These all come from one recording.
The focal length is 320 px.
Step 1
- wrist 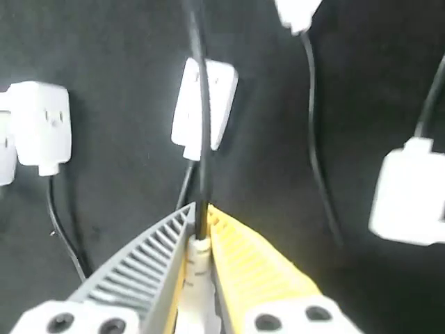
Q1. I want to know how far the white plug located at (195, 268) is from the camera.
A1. Roughly 12 centimeters from the viewpoint.

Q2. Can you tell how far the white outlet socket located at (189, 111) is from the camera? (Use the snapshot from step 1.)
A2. Close to 19 centimeters.

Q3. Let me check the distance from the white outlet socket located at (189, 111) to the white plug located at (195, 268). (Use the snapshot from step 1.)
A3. Approximately 10 centimeters.

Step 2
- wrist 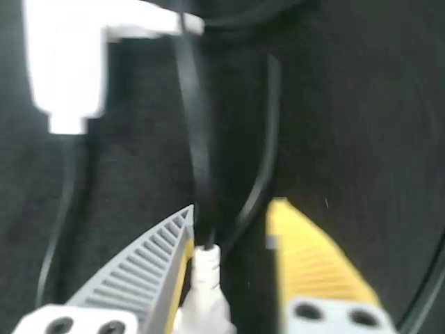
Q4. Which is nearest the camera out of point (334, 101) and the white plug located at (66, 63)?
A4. The white plug located at (66, 63), it seems.

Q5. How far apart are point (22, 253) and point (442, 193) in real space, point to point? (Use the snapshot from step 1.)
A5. Roughly 28 centimeters in a straight line.

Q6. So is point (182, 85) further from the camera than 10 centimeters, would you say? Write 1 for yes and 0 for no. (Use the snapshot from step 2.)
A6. 1

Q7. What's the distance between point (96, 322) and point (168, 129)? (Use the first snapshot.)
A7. Best guess: 15 centimeters.

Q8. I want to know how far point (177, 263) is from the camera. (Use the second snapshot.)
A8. Maybe 10 centimeters.

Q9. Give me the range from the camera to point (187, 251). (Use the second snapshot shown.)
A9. About 11 centimeters from the camera.

